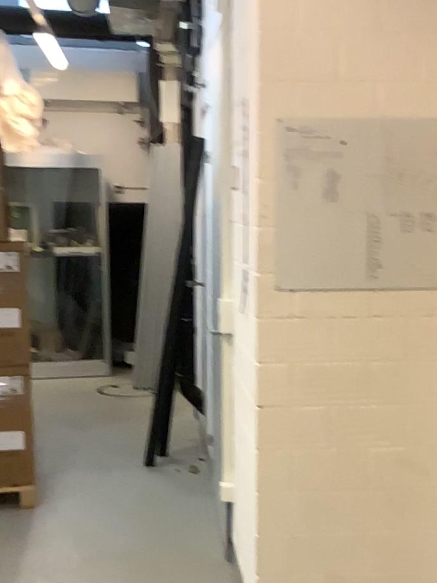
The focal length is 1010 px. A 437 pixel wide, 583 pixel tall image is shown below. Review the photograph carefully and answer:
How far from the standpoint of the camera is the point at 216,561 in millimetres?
4367

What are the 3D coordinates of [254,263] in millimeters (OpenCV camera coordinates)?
(118, -90, 3310)

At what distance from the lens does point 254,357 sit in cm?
332

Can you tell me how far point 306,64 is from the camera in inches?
127

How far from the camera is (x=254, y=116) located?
3.26 metres

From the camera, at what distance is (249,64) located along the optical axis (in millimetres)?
3259

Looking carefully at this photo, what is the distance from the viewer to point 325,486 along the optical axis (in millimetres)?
3354

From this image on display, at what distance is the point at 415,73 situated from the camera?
326 cm

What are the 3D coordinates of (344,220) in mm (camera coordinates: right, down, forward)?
(407, -227, 3279)

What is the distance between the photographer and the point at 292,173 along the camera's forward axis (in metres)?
3.26

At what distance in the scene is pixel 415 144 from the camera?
3275 millimetres

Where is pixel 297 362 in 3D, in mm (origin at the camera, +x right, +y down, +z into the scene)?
(259, 235, 3311)
